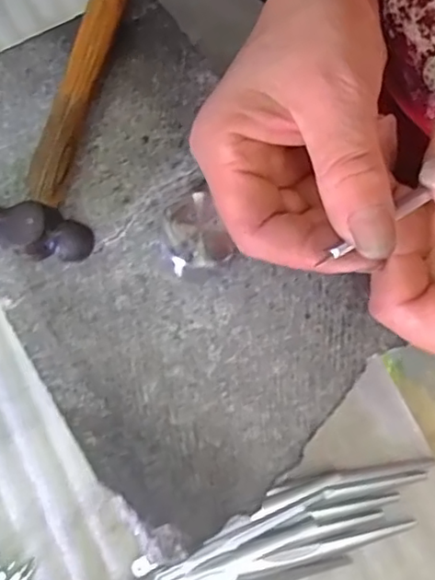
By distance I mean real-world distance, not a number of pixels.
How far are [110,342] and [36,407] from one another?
0.074m

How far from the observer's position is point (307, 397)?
0.249m

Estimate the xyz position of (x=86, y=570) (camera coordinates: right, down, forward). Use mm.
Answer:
(-61, 127, 274)

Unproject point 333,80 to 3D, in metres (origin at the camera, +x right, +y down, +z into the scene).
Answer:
(0.038, -0.069, 0.192)

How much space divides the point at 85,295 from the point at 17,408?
0.082m

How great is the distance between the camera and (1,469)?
0.282 meters

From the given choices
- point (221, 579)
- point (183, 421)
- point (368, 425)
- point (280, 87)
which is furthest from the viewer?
point (368, 425)

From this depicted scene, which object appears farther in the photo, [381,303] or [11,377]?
[11,377]

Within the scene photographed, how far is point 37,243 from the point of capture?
237 mm

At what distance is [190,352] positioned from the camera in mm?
250

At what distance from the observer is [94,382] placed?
24.2cm

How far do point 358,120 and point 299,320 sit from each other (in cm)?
9.6

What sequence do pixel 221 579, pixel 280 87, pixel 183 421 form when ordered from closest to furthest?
pixel 280 87 → pixel 183 421 → pixel 221 579

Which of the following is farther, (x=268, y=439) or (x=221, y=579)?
(x=221, y=579)

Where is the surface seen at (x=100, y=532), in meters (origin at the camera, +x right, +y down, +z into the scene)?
(-0.056, 0.112, 0.278)

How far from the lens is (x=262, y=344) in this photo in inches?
9.96

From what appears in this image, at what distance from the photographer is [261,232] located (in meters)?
0.205

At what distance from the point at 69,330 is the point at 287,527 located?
0.447 ft

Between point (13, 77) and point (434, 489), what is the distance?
287mm

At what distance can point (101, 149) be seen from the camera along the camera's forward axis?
10.69 inches

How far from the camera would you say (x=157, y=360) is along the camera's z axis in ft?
0.811

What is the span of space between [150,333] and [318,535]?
12.4 centimetres
